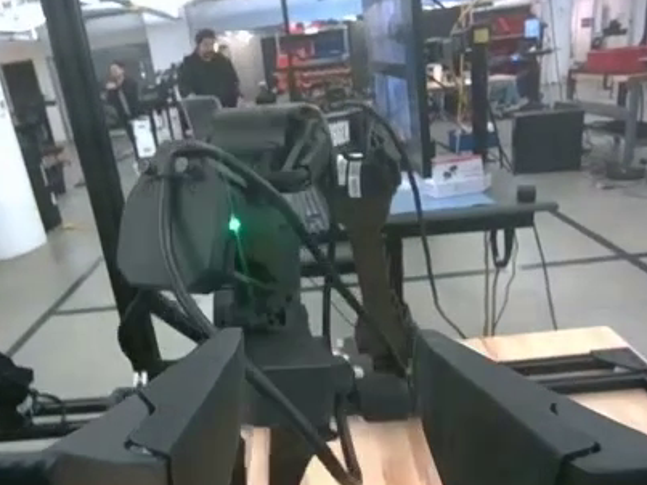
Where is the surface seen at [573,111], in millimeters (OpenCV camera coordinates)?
(2234, -1170, 4896)

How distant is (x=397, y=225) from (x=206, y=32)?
4.10m

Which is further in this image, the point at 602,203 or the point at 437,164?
the point at 602,203

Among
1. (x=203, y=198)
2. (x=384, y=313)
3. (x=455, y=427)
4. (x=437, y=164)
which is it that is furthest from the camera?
(x=437, y=164)

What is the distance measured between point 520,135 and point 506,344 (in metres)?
4.51

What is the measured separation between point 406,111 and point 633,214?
3.46 meters

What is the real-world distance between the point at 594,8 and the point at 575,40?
0.28m

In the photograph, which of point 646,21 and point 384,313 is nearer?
point 384,313

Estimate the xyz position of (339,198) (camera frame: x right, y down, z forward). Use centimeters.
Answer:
(1.6, -4.8, 57.5)

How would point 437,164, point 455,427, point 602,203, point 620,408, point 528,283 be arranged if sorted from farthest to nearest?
point 602,203
point 528,283
point 437,164
point 620,408
point 455,427

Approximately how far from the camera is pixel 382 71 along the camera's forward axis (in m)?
1.35

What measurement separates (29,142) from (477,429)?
523.5cm

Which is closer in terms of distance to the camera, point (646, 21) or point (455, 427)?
point (455, 427)

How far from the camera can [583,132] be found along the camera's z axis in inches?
198.14

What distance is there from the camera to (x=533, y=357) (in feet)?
2.87

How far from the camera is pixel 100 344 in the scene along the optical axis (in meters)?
2.77

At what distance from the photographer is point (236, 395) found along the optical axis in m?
0.09

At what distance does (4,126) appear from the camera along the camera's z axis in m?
3.85

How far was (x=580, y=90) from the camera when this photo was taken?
500.0 centimetres

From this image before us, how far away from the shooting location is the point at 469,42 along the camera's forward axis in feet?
5.05

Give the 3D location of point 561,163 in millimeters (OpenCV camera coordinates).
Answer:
(2193, -733, 5047)

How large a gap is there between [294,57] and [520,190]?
150.78 inches

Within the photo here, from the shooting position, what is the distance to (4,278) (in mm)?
3880
